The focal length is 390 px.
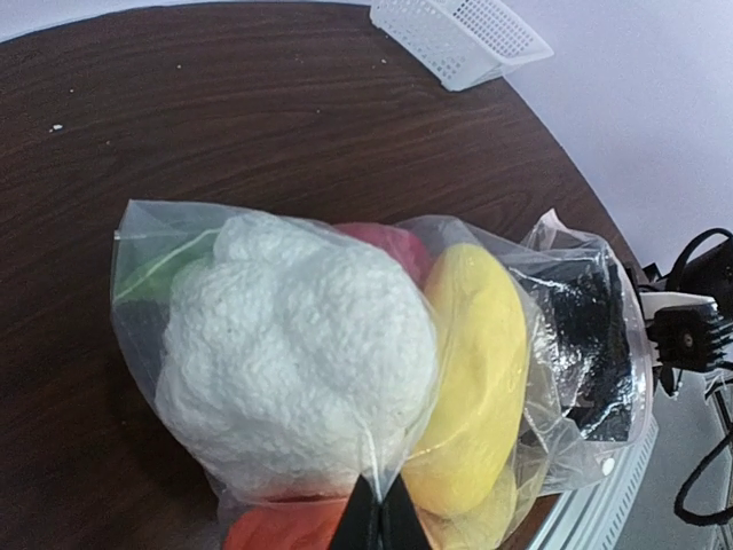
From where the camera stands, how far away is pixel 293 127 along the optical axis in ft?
1.127

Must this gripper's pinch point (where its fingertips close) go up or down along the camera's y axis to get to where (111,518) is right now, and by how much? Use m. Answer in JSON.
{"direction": "down", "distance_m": 0.081}

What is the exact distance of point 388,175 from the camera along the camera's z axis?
1.232 ft

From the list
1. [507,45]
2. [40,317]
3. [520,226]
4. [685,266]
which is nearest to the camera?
[40,317]

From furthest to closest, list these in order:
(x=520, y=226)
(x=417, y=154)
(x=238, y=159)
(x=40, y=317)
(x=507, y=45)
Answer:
(x=507, y=45) → (x=520, y=226) → (x=417, y=154) → (x=238, y=159) → (x=40, y=317)

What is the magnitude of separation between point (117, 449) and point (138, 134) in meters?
0.243

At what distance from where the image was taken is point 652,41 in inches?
18.86

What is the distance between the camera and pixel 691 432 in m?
0.508

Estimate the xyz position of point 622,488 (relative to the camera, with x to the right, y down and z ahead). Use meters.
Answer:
(0.300, 0.246, 0.360)

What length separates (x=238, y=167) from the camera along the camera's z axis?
29.7cm

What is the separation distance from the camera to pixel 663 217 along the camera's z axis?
23.83 inches

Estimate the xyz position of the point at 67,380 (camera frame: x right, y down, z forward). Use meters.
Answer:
(-0.188, 0.057, 0.178)

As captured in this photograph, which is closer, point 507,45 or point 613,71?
point 613,71

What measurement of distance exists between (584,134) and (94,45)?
811 mm

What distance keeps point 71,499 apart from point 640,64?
92.7cm

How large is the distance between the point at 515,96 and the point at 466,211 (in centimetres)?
40.5

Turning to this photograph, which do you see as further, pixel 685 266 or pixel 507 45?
pixel 507 45

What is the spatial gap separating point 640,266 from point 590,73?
38.8 cm

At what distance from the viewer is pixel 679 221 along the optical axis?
0.583 metres

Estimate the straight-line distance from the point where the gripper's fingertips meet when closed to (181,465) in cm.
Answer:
16.4

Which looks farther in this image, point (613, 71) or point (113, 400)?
point (613, 71)

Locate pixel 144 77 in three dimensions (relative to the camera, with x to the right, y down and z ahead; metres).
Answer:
(-0.222, -0.200, 0.286)

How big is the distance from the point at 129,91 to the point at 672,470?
2.789 ft

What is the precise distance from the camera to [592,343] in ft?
0.641

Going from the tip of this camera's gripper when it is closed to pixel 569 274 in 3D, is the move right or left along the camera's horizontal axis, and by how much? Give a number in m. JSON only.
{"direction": "right", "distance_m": 0.112}

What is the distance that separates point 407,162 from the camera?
39.8 cm

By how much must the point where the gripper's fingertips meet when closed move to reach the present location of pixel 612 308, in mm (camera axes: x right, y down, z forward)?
(138, -40, 106)
